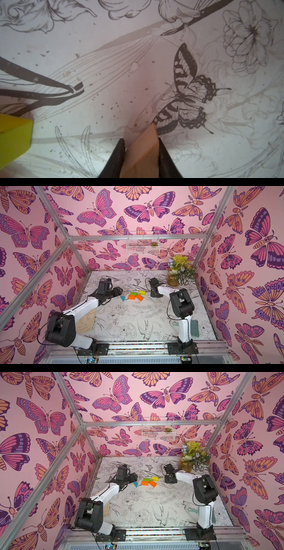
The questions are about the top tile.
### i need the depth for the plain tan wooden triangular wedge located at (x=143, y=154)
0.074 m

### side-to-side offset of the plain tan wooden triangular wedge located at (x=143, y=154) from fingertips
Right: 0.002 m

